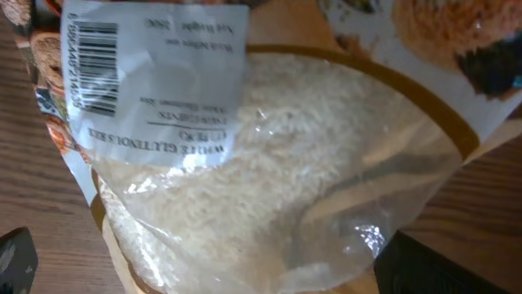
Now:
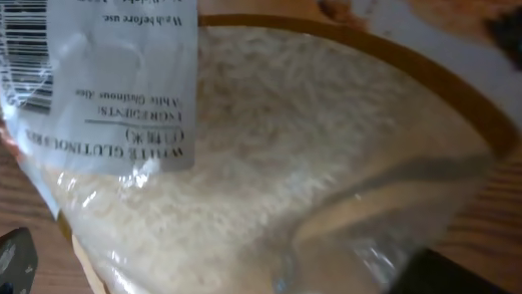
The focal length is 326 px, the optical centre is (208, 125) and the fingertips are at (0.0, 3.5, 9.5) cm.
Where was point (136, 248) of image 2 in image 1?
[171, 228]
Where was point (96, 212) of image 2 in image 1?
[141, 197]
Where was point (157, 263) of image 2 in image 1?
[187, 241]
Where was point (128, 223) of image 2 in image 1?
[167, 207]
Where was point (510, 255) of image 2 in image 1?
[475, 240]
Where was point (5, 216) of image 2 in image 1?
[44, 202]
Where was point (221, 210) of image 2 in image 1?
[246, 196]
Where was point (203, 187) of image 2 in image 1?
[234, 177]
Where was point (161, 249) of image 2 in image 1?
[192, 229]
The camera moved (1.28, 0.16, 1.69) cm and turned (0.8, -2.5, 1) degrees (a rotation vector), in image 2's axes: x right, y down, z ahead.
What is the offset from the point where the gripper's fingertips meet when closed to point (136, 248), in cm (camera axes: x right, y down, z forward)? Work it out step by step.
Same point in image 1: (171, 228)
Lens distortion: small
With the camera's turn undone = (171, 228) rotated by (-0.8, 2.5, -1) degrees = (187, 233)
Shift in x = 187 - 136 = 51 px
Pixels from centre = 187 - 208 = -21 px
Depth = (focal length * move right - pixels from centre * move ahead) / shift = (326 * 1.28 - (-21) * 1.69) / 51 = (417.28 - (-35.49)) / 51 = 452.77 / 51 = 8.9 cm
Right of the camera = (x - centre x) * depth / focal length = (136 - 208) * 8.9 / 326 = -2.0 cm
Down from the camera = (y - centre y) * depth / focal length = (248 - 125) * 8.9 / 326 = 3.4 cm
Offset = (right, down, depth) - fingertips = (-2.0, 3.4, 8.9) - (0.0, 3.5, 9.5) = (-2.0, -0.1, -0.6) cm
If I closed now, would that point be between the fingertips? yes
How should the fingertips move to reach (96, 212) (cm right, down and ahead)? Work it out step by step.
Same point in image 1: (141, 197)
Lens distortion: small
With the camera's turn undone = (141, 197) rotated by (-0.8, 2.5, -1) degrees = (157, 202)
Shift in x = 157 - 96 = 61 px
Pixels from centre = 157 - 208 = -51 px
Depth = (focal length * move right - pixels from centre * move ahead) / shift = (326 * 1.28 - (-51) * 1.69) / 61 = (417.28 - (-86.19)) / 61 = 503.47 / 61 = 8.3 cm
Right of the camera = (x - centre x) * depth / focal length = (96 - 208) * 8.3 / 326 = -2.9 cm
Down from the camera = (y - centre y) * depth / focal length = (212 - 125) * 8.3 / 326 = 2.2 cm
Offset = (right, down, depth) - fingertips = (-2.9, 2.2, 8.3) - (0.0, 3.5, 9.5) = (-2.9, -1.3, -1.2) cm
If I closed now, would that point be between the fingertips? maybe
